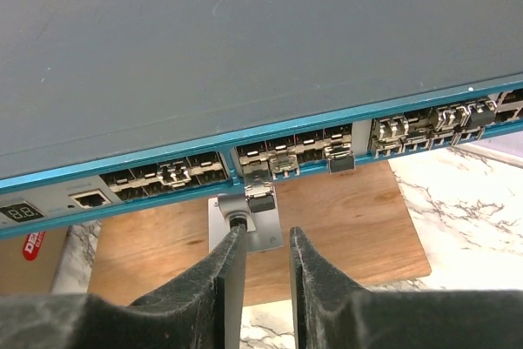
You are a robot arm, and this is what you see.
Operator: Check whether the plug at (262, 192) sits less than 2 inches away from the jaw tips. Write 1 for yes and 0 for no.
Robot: 1
